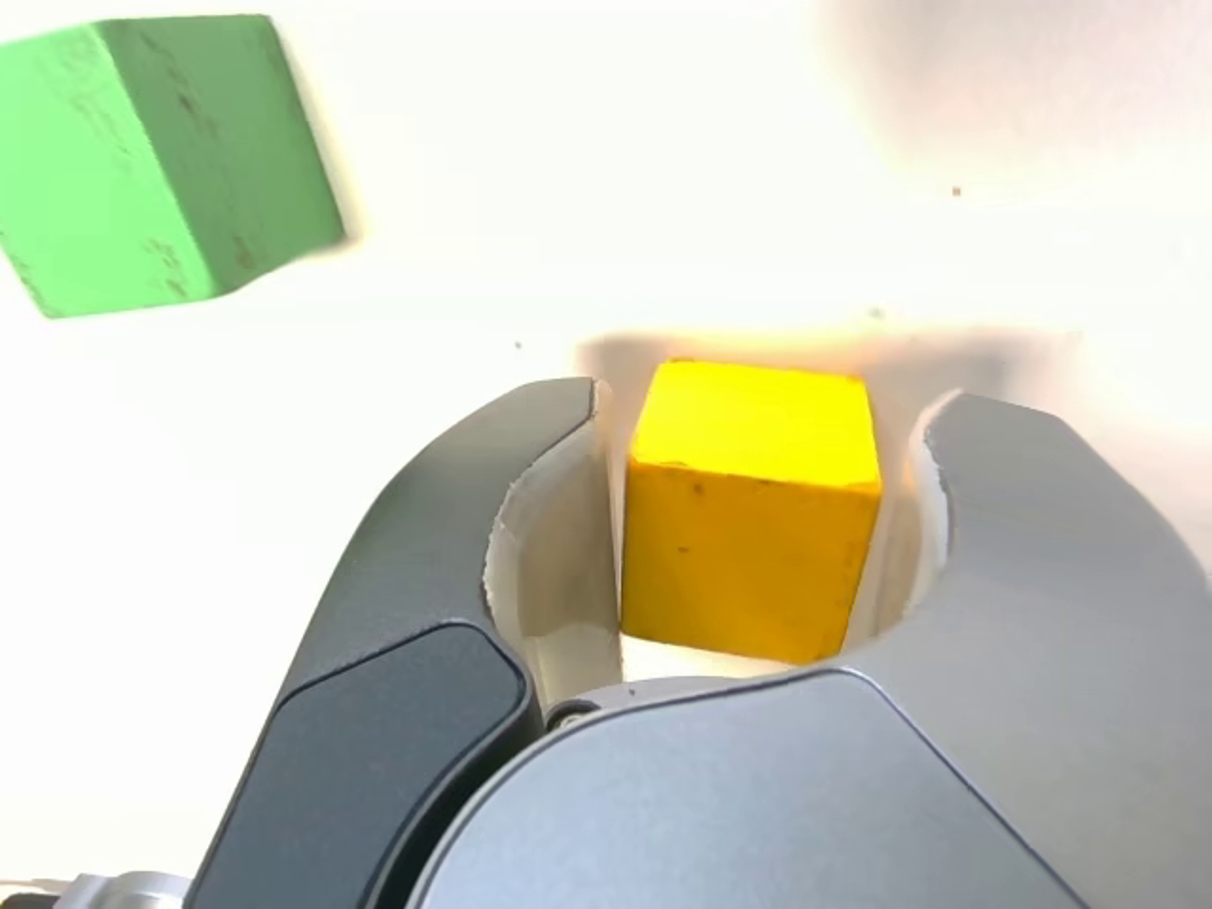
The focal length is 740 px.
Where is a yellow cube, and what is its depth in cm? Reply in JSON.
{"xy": [750, 508], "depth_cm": 11.1}
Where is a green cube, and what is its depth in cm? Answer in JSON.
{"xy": [161, 158], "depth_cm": 10.9}
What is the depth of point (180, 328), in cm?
17.3
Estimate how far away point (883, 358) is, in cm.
14.1
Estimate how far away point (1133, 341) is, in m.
0.130
